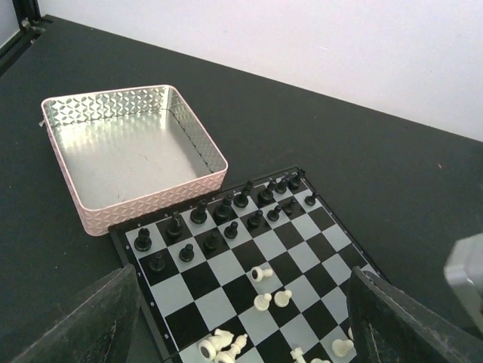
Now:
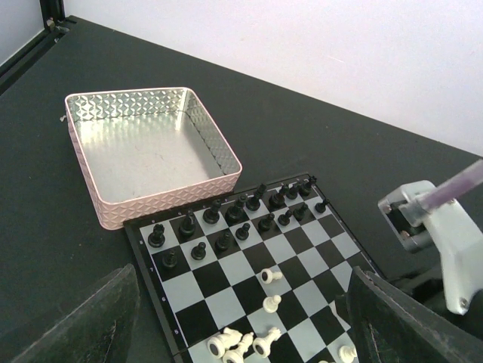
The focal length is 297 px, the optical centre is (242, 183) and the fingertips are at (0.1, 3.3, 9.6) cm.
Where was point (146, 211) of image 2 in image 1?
[131, 215]
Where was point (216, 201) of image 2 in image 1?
[201, 201]
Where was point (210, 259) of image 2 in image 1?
[198, 260]
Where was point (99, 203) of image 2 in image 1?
[82, 210]
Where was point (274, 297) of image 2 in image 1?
[265, 295]
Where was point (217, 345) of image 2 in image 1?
[208, 348]
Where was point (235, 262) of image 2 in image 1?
[224, 262]
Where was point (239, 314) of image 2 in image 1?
[230, 315]
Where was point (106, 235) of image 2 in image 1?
[92, 242]
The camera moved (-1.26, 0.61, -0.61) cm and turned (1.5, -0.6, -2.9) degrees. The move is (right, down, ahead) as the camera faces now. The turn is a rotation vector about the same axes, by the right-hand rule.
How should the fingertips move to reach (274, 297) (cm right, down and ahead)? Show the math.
In image 1: (265, 295)
Lens distortion: small
With the camera's turn undone = (265, 295) rotated by (-1.5, 0.6, 2.9) degrees = (262, 305)
Shift in x = 262 − 274 = -12 px
Pixels from centre = 262 − 242 = 20 px
Depth = (focal length × move right − pixels from centre × move ahead) / shift = (297 × (-1.26) − 20 × (-0.61)) / (-12) = (-374.22 − (-12.2)) / (-12) = -362.02 / (-12) = 30.2 cm
Right of the camera = (x − centre x) × depth / focal length = (274 − 242) × 30.2 / 297 = 3.3 cm
Down from the camera = (y − centre y) × depth / focal length = (297 − 183) × 30.2 / 297 = 11.6 cm
Offset = (right, down, depth) − fingertips = (3.3, 11.6, 30.2) − (0.1, 3.3, 9.6) = (3.2, 8.3, 20.6) cm
Would the fingertips close on that exact spot? no
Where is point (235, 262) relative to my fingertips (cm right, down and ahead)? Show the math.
In image 1: (224, 262)
Lens distortion: small
With the camera's turn undone = (224, 262) rotated by (-1.5, 0.6, 2.9) degrees = (223, 269)
Shift in x = 223 − 235 = -12 px
Pixels from centre = 223 − 242 = -19 px
Depth = (focal length × move right − pixels from centre × move ahead) / shift = (297 × (-1.26) − (-19) × (-0.61)) / (-12) = (-374.22 − 11.59) / (-12) = -385.81 / (-12) = 32.2 cm
Right of the camera = (x − centre x) × depth / focal length = (235 − 242) × 32.2 / 297 = -0.8 cm
Down from the camera = (y − centre y) × depth / focal length = (262 − 183) × 32.2 / 297 = 8.6 cm
Offset = (right, down, depth) − fingertips = (-0.8, 8.6, 32.2) − (0.1, 3.3, 9.6) = (-0.9, 5.3, 22.6) cm
Would the fingertips close on that exact spot? no
